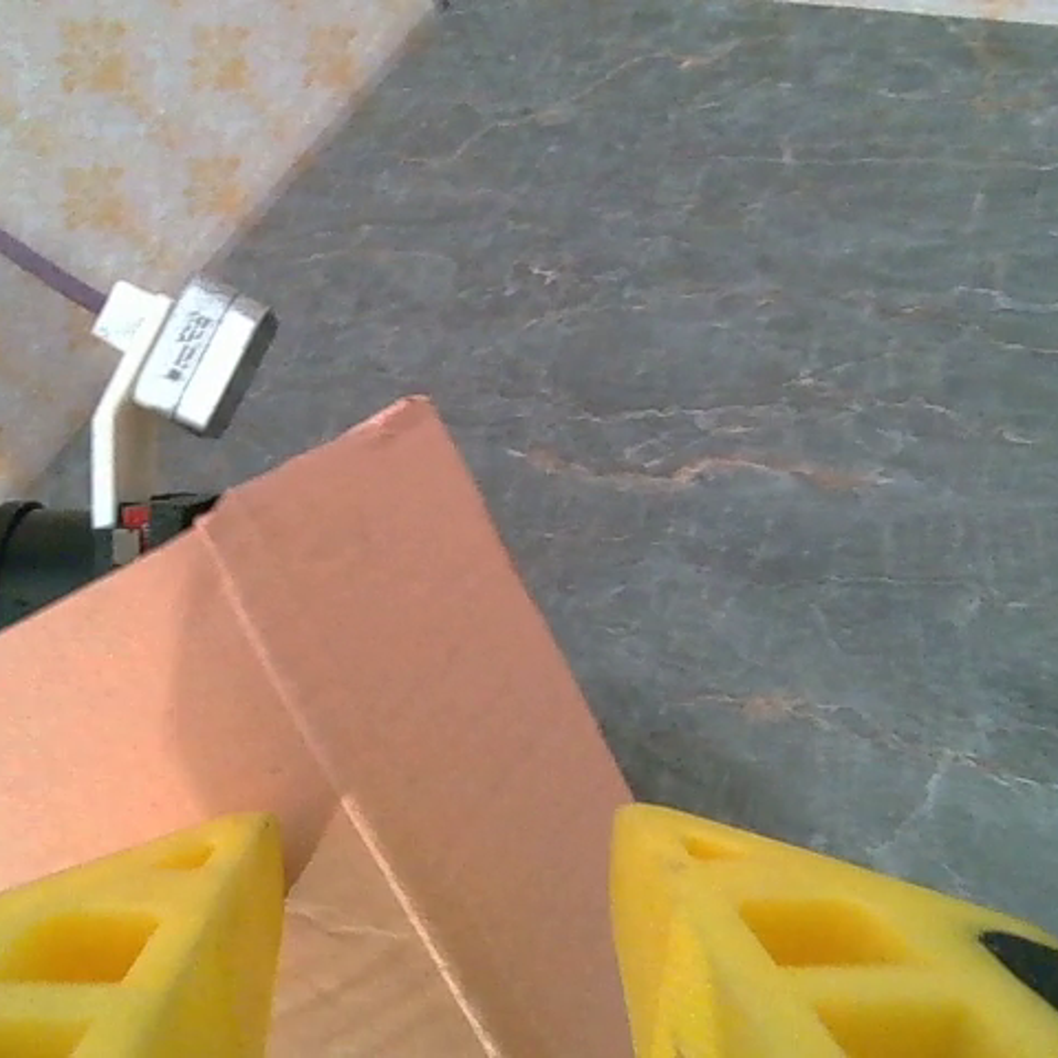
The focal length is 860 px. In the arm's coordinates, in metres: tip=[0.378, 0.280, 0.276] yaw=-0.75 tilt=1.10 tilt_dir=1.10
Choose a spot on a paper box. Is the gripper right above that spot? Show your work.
Paper box: at (333, 660)
Going straight down, the gripper lands at: (810, 998)
Gap right in the picture ~ -0.012 m
Gap up in the picture ~ 0.022 m
Picture right, in the arm's axes = (cos(yaw), sin(yaw)) = (cos(-0.75), sin(-0.75)) = (0.732, -0.682)
Picture up, in the arm's axes = (-sin(yaw), cos(yaw)) = (0.682, 0.732)
Move = gap right * picture right + gap up * picture up = -0.012 * (0.732, -0.682) + 0.022 * (0.682, 0.732) = (0.006, 0.024) m
Target = tip + move = (0.378, 0.280) + (0.006, 0.024) = (0.384, 0.304) m
Distance to move = sqrt(0.006**2 + 0.024**2) = 0.025 m
Lined up (within 0.02 m)? 0.025 >= 0.02, so no
